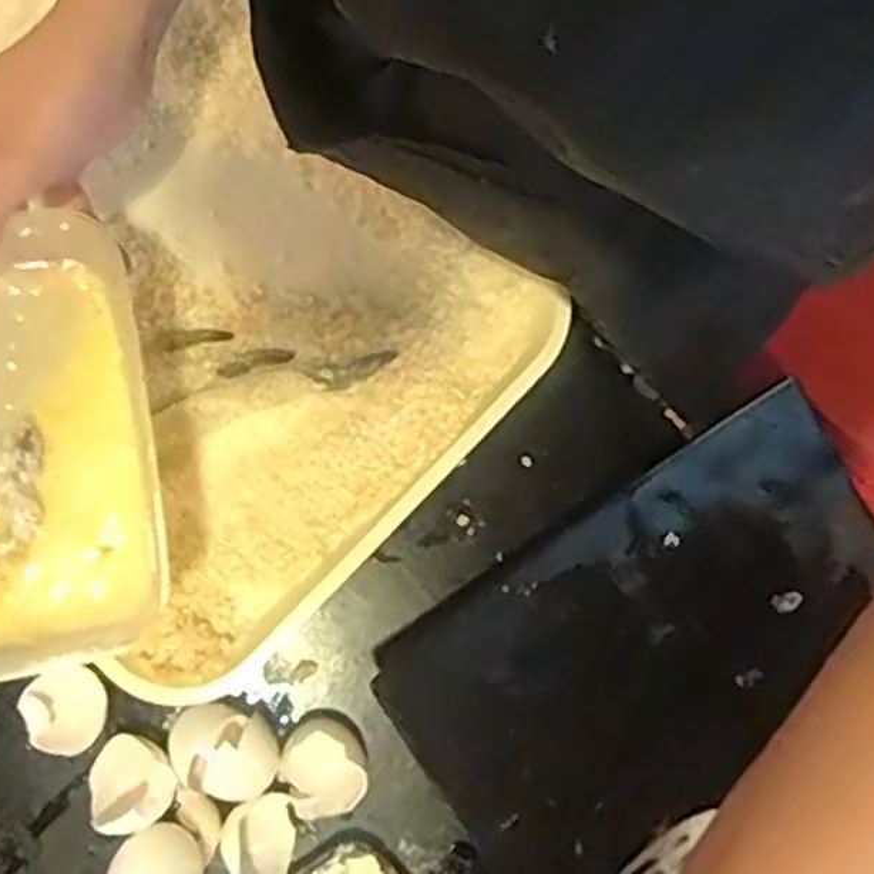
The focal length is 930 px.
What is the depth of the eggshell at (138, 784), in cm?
43.5
